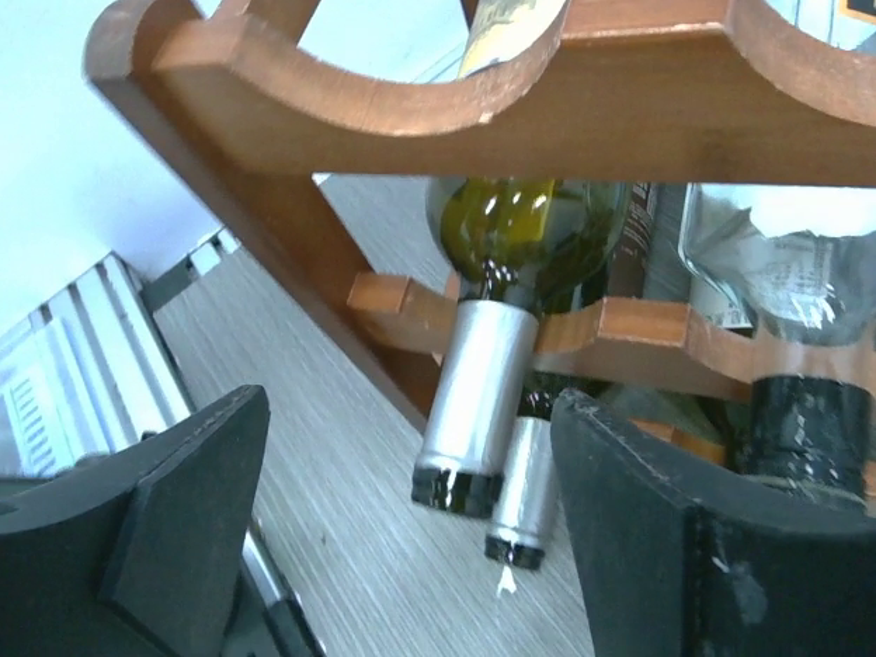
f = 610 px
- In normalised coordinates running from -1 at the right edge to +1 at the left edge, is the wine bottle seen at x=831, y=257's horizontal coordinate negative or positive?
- Negative.
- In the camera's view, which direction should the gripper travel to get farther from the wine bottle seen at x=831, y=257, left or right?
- Left.
